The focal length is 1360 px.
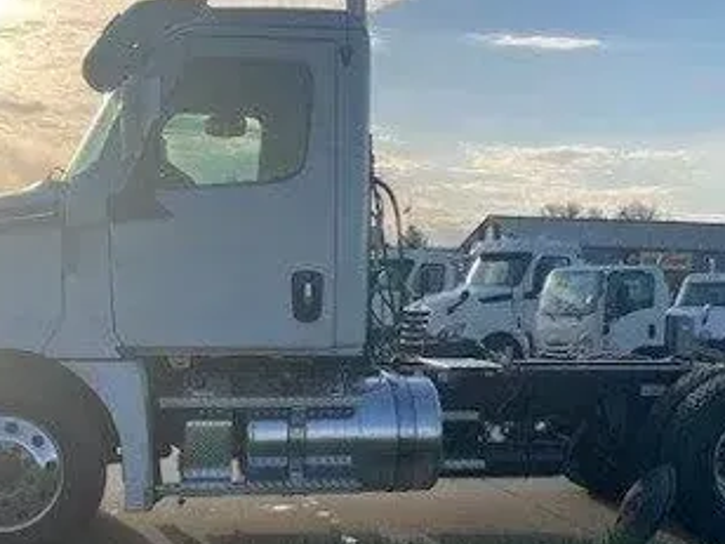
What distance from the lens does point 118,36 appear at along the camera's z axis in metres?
7.74

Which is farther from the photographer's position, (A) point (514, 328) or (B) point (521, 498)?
(A) point (514, 328)

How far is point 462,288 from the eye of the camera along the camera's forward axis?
25303 mm

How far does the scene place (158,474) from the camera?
24.7ft

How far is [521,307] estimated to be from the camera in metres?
24.7

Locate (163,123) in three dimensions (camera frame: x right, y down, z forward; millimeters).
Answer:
(-1074, -796, 7460)

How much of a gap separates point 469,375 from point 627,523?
1.41m

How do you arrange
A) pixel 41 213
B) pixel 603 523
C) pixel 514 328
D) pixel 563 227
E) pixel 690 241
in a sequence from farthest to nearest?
pixel 690 241, pixel 563 227, pixel 514 328, pixel 603 523, pixel 41 213

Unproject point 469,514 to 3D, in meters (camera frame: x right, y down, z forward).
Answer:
(0.75, 1.70, 9.44)

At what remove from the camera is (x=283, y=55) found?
25.3 feet

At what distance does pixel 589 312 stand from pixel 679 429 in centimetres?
1366

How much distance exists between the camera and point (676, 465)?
806 cm

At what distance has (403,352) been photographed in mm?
9007

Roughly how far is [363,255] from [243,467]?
4.54ft

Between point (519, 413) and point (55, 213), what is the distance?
10.7 ft

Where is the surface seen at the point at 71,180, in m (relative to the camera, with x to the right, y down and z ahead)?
(-1.59, -0.50, 7.52)

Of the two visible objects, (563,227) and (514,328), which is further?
(563,227)

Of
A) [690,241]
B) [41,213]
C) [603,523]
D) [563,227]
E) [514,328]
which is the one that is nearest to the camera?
[41,213]

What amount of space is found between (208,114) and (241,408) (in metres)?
1.65

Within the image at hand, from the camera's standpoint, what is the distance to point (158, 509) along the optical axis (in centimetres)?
935

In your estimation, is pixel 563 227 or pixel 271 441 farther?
pixel 563 227

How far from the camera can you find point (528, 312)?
968 inches

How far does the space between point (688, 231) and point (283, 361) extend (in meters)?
59.4
